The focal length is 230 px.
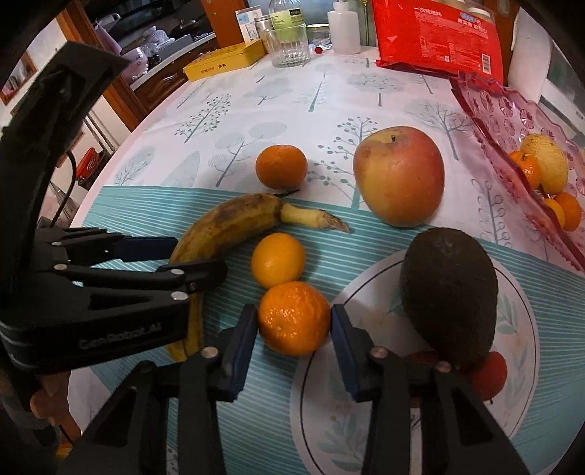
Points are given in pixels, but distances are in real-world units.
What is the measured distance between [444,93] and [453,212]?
0.811 feet

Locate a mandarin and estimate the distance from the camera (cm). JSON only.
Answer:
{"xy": [294, 318], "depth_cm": 10.3}

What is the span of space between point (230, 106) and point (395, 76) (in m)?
0.267

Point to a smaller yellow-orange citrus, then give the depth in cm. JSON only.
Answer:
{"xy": [277, 259], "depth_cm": 12.5}

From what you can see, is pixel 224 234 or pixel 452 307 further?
pixel 224 234

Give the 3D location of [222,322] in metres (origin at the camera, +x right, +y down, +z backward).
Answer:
(-0.050, 0.049, -0.145)

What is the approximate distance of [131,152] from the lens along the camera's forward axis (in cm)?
29.4

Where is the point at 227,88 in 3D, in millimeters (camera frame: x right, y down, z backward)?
(-118, -292, -310)

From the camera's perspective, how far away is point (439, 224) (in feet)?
0.471

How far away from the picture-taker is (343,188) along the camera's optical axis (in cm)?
17.1

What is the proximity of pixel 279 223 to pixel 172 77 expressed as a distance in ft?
4.967

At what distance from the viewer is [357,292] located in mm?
137

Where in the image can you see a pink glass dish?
[512,121]

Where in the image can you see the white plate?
(523,365)

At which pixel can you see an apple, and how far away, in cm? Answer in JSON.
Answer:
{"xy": [400, 175], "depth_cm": 11.1}

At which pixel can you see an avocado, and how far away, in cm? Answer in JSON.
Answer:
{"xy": [449, 292], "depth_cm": 8.4}

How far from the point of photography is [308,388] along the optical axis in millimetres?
117

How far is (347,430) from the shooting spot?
0.101 metres

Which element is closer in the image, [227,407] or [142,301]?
[142,301]

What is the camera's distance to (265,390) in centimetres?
12.1

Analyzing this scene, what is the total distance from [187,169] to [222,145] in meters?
0.048

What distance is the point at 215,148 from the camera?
227mm
